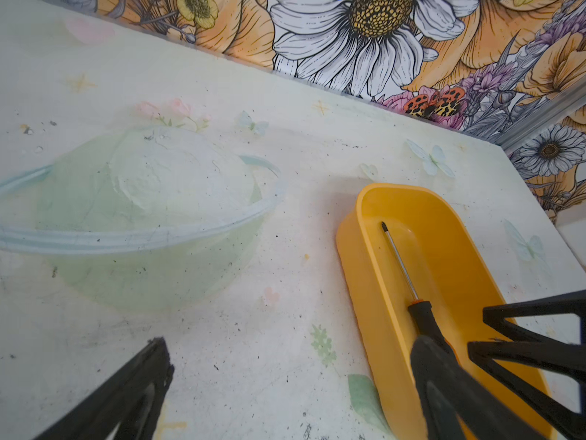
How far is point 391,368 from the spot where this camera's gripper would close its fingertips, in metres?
0.16

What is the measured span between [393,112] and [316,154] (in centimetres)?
25.9

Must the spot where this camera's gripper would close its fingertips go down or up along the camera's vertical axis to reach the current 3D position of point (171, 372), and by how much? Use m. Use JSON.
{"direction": "down", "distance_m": 0.053}

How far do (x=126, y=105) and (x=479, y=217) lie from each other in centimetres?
55.7

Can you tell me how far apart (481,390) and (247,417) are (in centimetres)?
17.6

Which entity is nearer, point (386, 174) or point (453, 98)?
point (386, 174)

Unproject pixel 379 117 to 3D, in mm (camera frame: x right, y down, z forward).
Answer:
(168, -188, 474)

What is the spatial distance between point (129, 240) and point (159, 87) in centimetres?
19.8

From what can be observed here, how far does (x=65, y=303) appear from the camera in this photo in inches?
7.11

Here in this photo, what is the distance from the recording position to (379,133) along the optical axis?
44.6 centimetres

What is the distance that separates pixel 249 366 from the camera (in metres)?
0.20

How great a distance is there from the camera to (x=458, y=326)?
0.988 ft

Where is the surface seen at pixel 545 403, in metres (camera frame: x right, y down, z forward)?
(0.176, 0.119, 0.172)

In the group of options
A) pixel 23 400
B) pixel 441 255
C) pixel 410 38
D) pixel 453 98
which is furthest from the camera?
pixel 453 98

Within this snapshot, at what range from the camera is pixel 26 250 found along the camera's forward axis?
186mm

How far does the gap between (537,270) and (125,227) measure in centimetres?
61.3

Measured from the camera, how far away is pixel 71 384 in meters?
0.16

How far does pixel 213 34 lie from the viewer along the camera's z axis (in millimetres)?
390

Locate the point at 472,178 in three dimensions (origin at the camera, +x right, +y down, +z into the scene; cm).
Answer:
(36.5, -8.0, 49.6)

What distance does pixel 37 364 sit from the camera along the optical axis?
0.16 meters

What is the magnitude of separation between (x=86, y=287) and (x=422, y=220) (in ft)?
1.20

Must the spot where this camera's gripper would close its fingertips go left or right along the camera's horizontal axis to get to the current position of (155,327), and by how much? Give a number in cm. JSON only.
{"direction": "left", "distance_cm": 10.7}

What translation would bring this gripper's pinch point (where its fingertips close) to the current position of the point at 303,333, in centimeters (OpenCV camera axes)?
(0.9, 5.1, 13.7)

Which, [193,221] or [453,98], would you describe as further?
[453,98]

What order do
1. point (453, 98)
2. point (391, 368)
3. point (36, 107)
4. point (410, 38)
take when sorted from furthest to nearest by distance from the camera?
point (453, 98) → point (410, 38) → point (36, 107) → point (391, 368)

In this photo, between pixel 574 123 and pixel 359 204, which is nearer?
pixel 359 204

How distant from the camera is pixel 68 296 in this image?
0.599 ft
